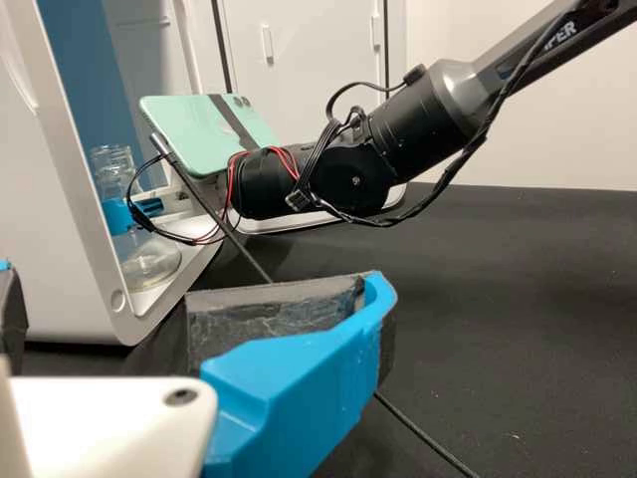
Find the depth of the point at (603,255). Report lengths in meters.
Estimated at 0.491 meters.
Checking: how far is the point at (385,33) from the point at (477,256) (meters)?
I get 0.305 meters.
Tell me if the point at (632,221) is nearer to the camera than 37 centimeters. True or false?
False.
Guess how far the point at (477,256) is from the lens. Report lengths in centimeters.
51.4 centimeters, roughly.
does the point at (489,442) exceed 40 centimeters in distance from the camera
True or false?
False.
